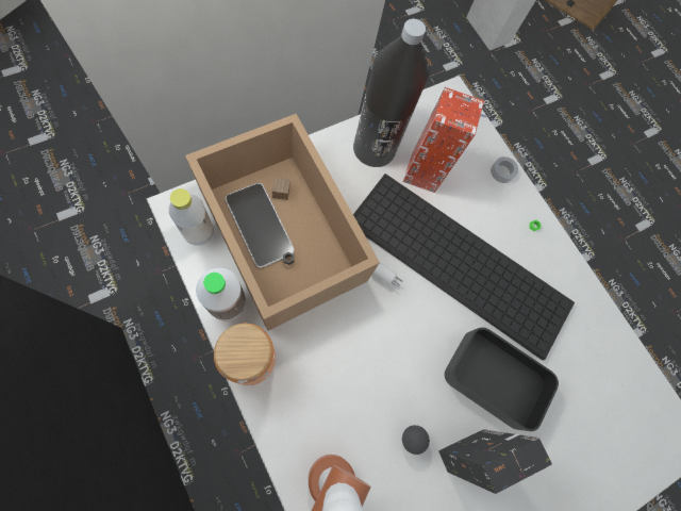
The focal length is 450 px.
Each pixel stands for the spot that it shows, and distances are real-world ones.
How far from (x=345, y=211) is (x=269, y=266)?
0.596 ft

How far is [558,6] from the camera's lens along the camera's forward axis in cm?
207.1

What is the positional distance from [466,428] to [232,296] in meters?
0.451

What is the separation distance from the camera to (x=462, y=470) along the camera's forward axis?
2.157 feet

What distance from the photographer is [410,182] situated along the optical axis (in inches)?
34.89

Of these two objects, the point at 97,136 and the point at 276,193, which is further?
the point at 97,136

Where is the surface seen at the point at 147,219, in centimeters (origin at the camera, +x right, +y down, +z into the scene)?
(-67.2, -12.4, 155.8)

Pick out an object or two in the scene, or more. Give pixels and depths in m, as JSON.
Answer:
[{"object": "bottle", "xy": [190, 217], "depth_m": 0.708}, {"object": "plug", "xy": [386, 275], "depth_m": 0.797}, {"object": "tray", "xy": [501, 379], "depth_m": 0.790}, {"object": "box", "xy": [495, 459], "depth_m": 0.577}]

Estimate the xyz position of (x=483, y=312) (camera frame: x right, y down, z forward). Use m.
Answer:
(0.260, 0.103, 0.813)

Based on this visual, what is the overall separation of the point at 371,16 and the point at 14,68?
1405 millimetres

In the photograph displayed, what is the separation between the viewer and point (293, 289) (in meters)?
0.800

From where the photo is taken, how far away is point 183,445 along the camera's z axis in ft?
4.443

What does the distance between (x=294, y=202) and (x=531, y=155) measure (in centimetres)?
132.4

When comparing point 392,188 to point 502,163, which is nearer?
point 392,188

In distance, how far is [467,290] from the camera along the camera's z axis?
82.0 cm

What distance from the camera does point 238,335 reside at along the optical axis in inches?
25.46

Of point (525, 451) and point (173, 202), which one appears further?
point (173, 202)

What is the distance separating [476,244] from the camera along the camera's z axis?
33.46 inches
